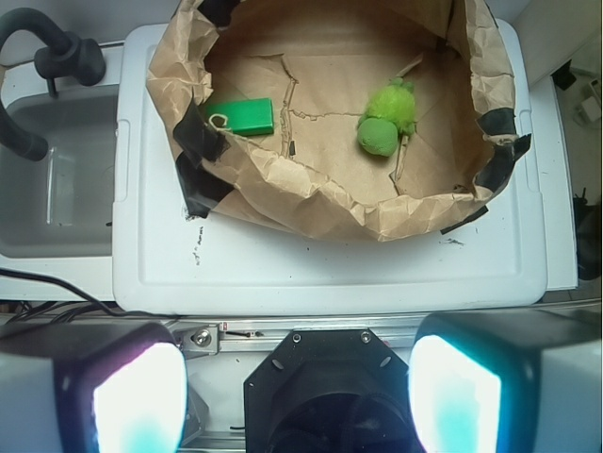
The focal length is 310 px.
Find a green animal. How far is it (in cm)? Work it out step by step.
Pixel: (384, 121)
Edge pixels: (361, 146), (413, 94)
Size in pixels = √((413 − 361)² + (146 − 94)²) = 74 px
Real size ≈ 6.3 cm
Depth = focal length × real size / size in pixels = 310 × 6.3 / 74 = 26.4 cm
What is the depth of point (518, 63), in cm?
27.7
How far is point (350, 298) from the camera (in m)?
0.275
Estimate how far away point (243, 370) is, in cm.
28.8
